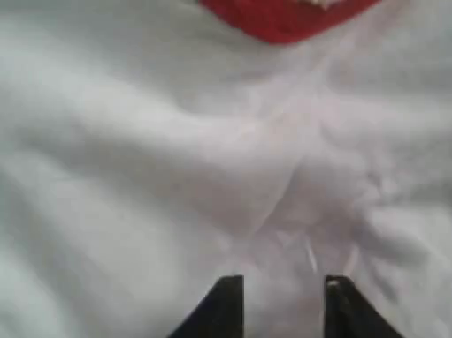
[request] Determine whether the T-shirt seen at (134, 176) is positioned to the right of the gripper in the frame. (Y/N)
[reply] N
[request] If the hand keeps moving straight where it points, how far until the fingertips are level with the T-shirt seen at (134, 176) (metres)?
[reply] 0.042
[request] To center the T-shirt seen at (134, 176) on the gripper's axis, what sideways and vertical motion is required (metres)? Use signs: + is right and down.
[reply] -0.053, -0.024
